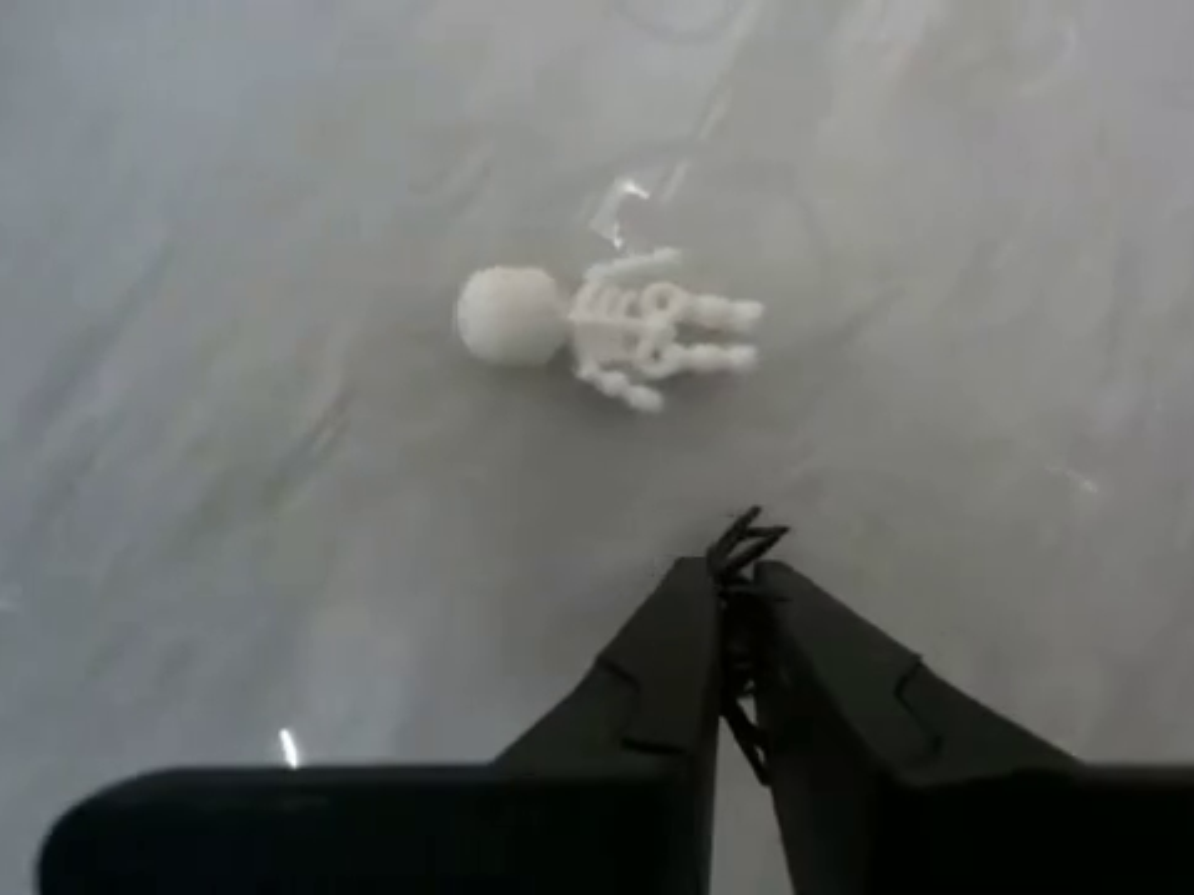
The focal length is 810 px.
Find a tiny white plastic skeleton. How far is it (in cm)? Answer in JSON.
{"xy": [623, 321], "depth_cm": 8.6}
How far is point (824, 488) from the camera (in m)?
0.105
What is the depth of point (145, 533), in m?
0.089
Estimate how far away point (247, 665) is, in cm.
9.4
